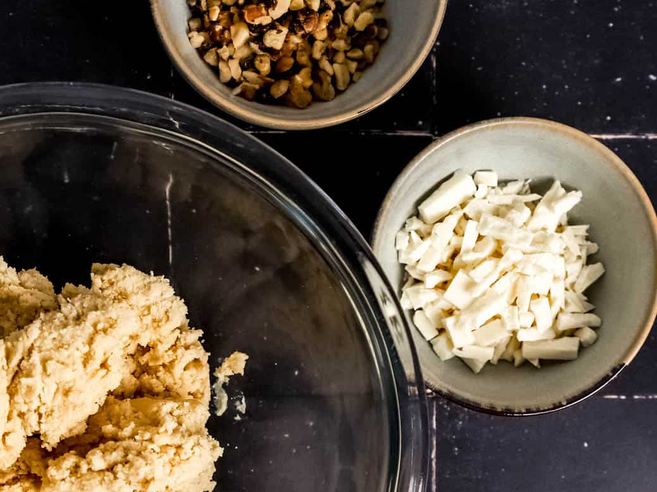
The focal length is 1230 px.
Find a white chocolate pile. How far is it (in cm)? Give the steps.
Pixel: (498, 272)
Opposite edges: (418, 209), (592, 342)
Size in the image = √((592 - 418)² + (342 - 209)²) = 219 px
Real size ≈ 8.9 cm
Depth = focal length × real size / size in the image = 1230 × 8.9 / 219 = 50.0 cm
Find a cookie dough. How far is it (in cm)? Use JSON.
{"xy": [69, 451], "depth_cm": 42.6}
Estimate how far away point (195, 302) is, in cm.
46.3
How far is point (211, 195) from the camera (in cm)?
45.7
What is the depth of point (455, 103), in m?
0.527
